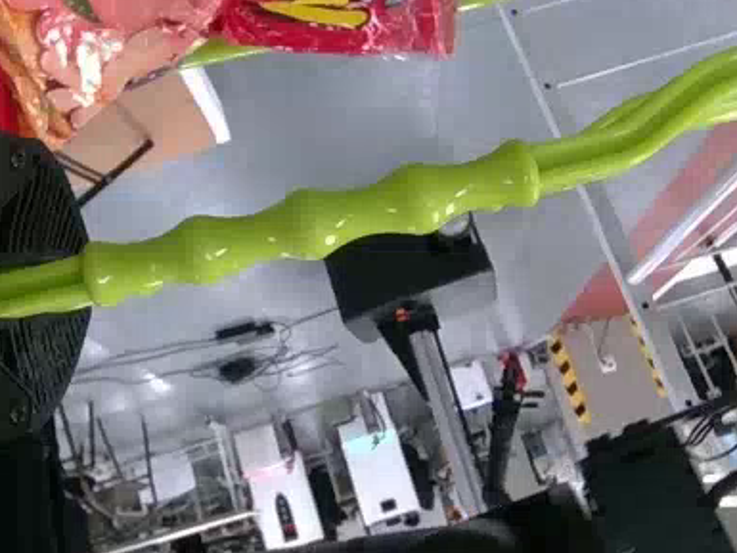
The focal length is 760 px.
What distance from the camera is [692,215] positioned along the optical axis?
1.454 feet

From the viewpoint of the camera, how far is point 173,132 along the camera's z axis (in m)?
1.624

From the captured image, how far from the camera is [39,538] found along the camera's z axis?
115.7cm

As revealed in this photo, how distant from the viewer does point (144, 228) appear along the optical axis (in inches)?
93.20

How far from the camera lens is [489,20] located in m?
1.857

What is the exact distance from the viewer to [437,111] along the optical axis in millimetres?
2224

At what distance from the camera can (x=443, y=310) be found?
2929 millimetres

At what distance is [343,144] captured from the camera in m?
2.244

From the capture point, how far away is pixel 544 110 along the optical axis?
0.615 meters
